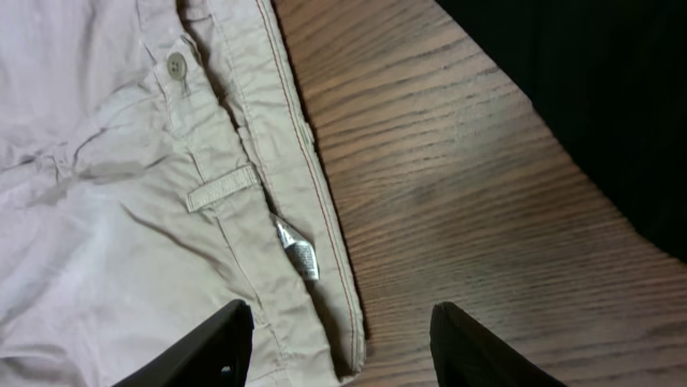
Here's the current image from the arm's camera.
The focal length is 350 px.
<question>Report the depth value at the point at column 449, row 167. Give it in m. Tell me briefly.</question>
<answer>0.180 m, roughly.</answer>
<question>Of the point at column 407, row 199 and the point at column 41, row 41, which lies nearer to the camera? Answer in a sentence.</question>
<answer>It's the point at column 407, row 199.</answer>
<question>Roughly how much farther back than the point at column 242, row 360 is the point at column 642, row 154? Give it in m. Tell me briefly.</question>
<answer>About 0.052 m further away.</answer>
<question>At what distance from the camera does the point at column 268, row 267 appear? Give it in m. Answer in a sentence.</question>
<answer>That's 0.221 m.</answer>
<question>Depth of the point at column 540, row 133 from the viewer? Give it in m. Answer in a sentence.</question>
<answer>It's 0.161 m away.</answer>
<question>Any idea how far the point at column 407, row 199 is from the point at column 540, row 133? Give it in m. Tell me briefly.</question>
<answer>Straight line: 0.071 m.</answer>
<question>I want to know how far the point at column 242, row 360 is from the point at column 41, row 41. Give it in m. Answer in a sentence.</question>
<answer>My estimate is 0.351 m.</answer>
